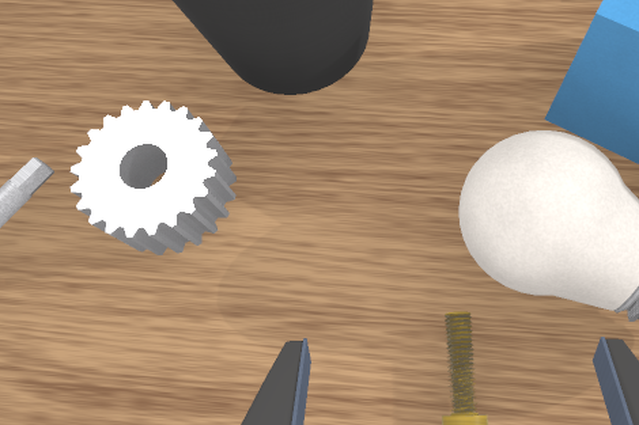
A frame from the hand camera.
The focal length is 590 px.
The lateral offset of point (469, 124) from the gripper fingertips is 1.4 cm right.
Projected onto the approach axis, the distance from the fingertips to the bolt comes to 1.6 cm.
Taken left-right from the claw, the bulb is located 3.8 cm right.
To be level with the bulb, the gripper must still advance 3.2 cm.
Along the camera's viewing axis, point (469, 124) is 19.6 cm out.
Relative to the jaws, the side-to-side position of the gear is 9.0 cm left.
